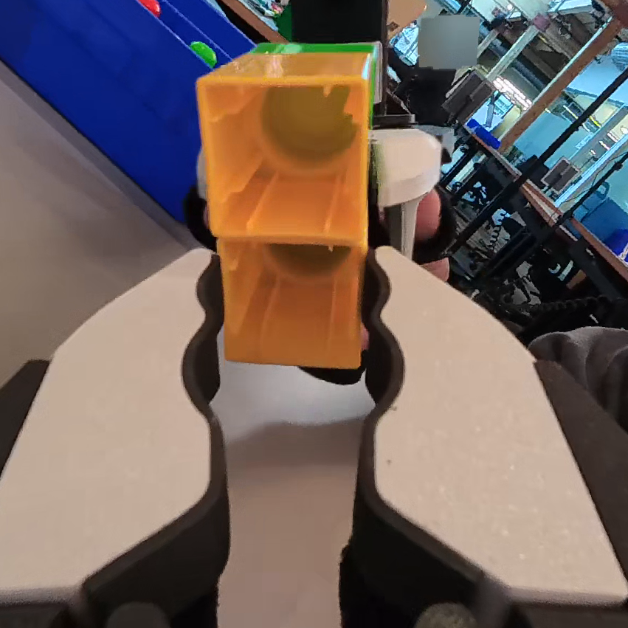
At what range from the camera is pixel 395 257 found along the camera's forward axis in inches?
4.75

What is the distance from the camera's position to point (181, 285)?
11.1 cm

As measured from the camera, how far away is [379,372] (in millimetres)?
103

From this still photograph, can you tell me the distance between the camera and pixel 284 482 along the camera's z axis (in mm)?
299

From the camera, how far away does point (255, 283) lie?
0.441ft

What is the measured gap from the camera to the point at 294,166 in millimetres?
125

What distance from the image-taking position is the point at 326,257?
0.430 ft

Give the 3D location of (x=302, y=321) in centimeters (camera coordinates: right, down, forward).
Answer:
(-0.3, 0.1, 13.8)

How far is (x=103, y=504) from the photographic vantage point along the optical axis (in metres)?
0.070

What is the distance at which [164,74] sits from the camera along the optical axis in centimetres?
38.6

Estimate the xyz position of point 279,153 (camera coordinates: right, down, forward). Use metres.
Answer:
(-0.008, -0.034, 0.125)
